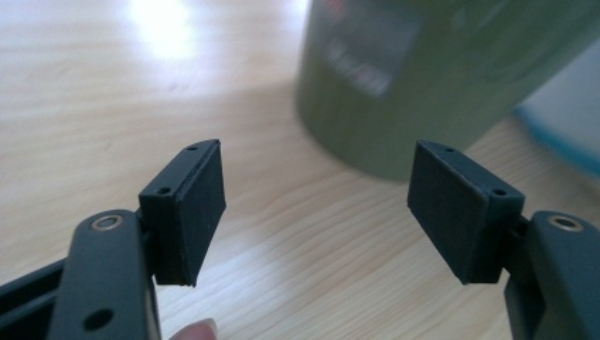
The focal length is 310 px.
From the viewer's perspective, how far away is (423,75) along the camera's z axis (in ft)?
0.57

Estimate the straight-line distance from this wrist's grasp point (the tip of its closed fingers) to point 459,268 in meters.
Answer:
0.06

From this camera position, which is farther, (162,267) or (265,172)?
(265,172)

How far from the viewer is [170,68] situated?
278 millimetres

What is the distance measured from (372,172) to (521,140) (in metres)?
0.22

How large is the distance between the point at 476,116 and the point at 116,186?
0.772 feet

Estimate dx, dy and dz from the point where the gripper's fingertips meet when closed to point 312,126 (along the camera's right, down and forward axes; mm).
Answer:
(5, -31, 146)

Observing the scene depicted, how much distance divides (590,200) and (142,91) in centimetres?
43.4

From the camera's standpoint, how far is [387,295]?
192 millimetres

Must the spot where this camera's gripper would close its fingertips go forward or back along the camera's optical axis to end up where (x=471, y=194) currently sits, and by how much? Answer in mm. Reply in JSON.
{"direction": "back", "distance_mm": 31}

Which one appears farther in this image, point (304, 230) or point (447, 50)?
point (304, 230)

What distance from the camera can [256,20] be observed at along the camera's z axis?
374 millimetres

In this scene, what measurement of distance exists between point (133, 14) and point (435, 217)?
1.178ft

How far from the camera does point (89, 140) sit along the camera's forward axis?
0.21 metres

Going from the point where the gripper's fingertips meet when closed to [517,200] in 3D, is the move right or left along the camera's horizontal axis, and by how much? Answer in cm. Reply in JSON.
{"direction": "right", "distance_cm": 4.6}

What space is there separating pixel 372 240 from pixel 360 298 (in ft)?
0.14

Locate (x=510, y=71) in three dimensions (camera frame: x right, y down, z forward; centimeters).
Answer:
(11.7, -5.5, 16.9)

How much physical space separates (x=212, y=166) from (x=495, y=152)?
32.3 cm

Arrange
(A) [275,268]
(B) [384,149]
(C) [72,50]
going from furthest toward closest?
(C) [72,50]
(B) [384,149]
(A) [275,268]

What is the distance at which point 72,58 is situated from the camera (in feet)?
0.84

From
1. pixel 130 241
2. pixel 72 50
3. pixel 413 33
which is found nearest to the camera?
pixel 130 241

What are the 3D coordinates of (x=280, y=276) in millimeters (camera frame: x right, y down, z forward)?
(-11, 64, 184)

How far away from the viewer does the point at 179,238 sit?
75 mm

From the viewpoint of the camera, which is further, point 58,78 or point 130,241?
point 58,78

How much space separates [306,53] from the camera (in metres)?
0.24

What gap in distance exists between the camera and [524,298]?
0.07 meters

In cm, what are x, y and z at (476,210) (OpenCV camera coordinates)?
(4.4, 1.0, 7.6)
